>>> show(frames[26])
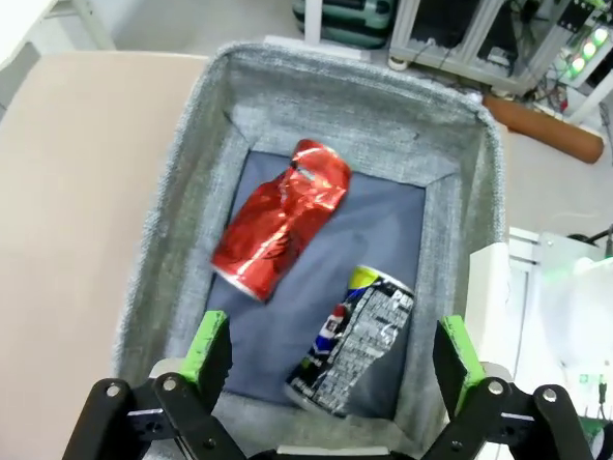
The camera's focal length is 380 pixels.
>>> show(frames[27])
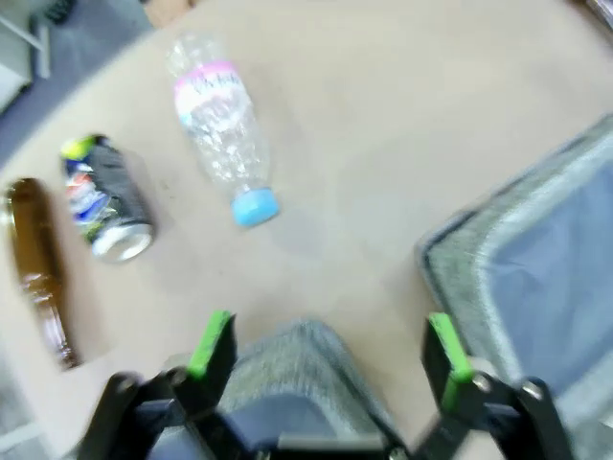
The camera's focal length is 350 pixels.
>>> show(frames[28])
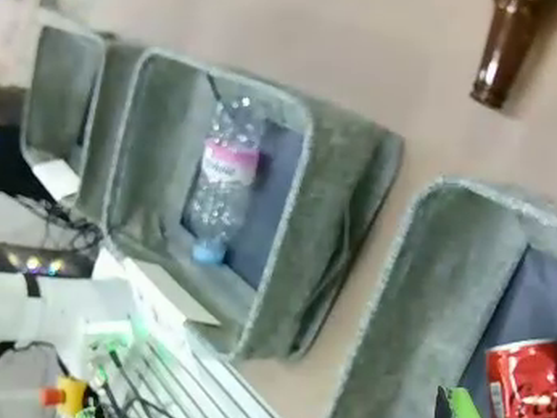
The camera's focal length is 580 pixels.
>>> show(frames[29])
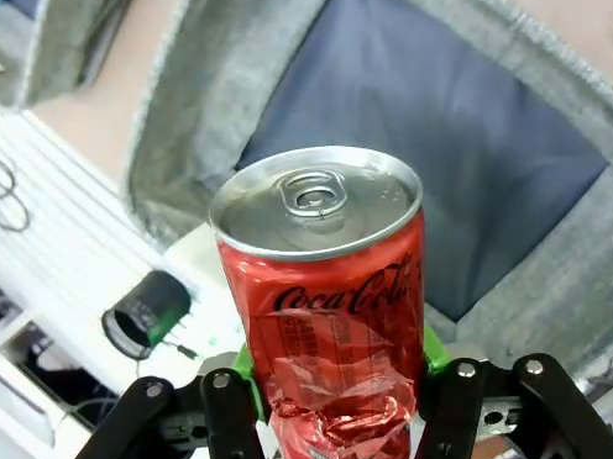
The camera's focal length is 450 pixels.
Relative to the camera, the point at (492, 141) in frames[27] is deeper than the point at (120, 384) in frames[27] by 7 inches.
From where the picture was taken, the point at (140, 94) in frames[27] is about 12 inches away.
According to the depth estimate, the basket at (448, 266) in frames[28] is 15 inches from the camera.
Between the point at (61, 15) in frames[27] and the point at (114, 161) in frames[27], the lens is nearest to the point at (114, 161) in frames[27].
